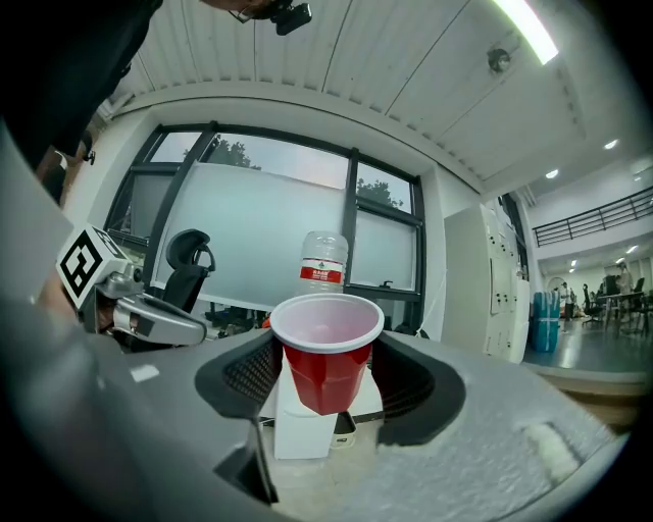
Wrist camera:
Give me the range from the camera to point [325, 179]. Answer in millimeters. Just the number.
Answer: 1413
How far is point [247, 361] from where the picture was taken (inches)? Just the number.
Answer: 2.6
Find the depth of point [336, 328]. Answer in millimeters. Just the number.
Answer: 119
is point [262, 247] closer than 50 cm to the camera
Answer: no
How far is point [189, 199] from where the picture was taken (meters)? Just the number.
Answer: 1.077
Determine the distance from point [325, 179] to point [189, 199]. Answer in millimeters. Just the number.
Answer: 1306
